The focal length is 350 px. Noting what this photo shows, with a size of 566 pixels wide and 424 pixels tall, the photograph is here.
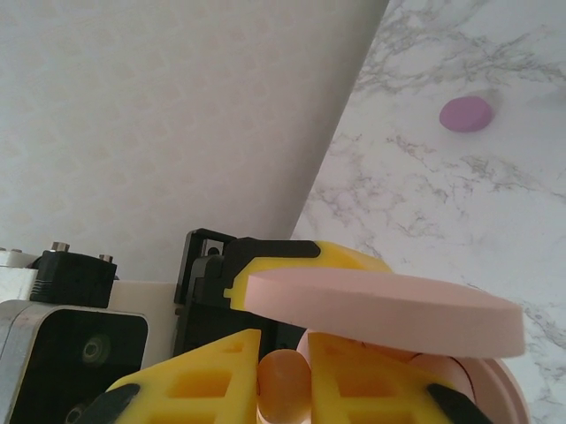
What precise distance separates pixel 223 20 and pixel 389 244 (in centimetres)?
45.4

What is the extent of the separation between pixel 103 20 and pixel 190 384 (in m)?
0.586

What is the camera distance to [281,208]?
30.03 inches

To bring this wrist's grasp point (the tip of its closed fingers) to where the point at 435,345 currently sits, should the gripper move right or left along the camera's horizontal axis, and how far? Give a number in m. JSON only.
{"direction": "right", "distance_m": 0.023}

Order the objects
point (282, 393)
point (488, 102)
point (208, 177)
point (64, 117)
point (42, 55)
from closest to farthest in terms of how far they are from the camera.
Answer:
point (282, 393) → point (488, 102) → point (42, 55) → point (64, 117) → point (208, 177)

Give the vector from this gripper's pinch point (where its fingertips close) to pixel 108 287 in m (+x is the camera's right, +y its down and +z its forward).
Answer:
(-0.061, -0.010, 0.027)

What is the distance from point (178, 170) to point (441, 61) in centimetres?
46.2

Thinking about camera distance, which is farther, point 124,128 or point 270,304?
point 124,128

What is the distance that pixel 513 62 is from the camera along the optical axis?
1.383 feet

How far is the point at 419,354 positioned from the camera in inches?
3.09

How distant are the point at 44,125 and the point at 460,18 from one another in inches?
24.68

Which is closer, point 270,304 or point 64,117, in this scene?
point 270,304

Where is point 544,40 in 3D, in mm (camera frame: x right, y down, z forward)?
(300, -201, 398)

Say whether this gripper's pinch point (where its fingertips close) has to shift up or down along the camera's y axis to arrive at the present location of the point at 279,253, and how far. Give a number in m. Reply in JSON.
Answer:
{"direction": "up", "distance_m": 0.022}

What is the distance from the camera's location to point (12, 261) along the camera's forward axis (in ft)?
0.369

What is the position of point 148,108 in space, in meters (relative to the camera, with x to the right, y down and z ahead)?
(-0.221, -0.174, 0.568)

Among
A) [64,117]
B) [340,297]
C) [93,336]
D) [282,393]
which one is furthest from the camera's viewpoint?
[64,117]

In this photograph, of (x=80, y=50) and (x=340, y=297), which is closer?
(x=340, y=297)

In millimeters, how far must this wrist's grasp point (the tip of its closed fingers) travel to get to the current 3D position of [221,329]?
55

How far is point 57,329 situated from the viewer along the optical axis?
0.306ft

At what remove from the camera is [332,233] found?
618mm

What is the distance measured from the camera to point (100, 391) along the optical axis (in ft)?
0.342

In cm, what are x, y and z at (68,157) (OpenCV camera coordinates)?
(-33.2, -8.8, 53.6)

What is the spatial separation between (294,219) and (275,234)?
0.184ft

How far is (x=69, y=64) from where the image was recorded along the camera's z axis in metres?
0.498

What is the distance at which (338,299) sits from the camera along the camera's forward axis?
6.0 cm

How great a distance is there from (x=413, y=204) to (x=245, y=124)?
343 millimetres
